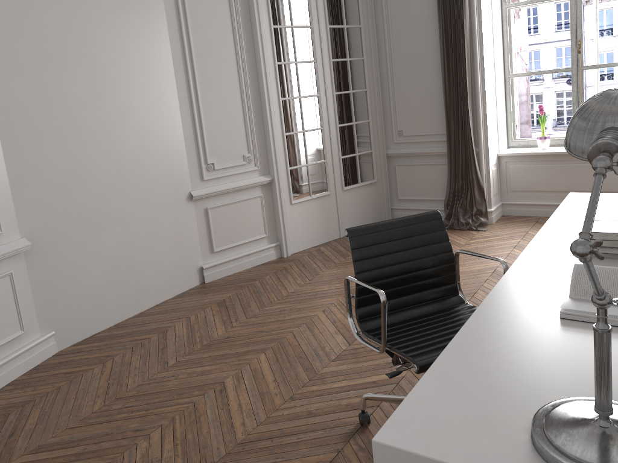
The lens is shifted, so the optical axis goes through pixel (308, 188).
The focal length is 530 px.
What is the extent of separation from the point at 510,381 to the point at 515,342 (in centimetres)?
21

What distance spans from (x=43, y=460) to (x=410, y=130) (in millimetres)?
4564

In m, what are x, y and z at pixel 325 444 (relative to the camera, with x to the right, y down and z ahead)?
(0.07, 1.12, 2.33)

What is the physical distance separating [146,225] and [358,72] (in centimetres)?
279

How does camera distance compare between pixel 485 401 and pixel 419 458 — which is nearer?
pixel 419 458

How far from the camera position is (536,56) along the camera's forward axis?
8.19 m

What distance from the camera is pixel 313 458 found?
2.25 metres

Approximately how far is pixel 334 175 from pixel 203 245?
62.9 inches

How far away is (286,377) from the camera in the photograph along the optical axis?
9.61ft

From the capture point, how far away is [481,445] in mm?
1102

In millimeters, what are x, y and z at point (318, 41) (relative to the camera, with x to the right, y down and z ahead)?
(93, -1459, 5290)

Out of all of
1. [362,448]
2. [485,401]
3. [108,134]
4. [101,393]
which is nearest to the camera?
[485,401]

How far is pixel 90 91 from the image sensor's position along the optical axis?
12.3ft

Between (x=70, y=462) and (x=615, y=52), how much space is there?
8.26 meters

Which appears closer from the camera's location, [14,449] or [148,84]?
[14,449]

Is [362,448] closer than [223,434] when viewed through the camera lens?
Yes

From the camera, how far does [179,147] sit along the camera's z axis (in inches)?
175

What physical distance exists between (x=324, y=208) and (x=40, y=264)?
2788 mm

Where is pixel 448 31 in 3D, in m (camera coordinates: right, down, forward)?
(1.40, -1.58, 5.37)

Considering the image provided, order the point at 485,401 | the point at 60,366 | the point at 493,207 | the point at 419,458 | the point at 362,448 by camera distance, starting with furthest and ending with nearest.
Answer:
the point at 493,207 > the point at 60,366 > the point at 362,448 > the point at 485,401 > the point at 419,458

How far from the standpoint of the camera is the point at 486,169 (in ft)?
18.0

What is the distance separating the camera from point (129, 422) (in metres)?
2.66

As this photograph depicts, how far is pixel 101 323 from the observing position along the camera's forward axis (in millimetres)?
3846
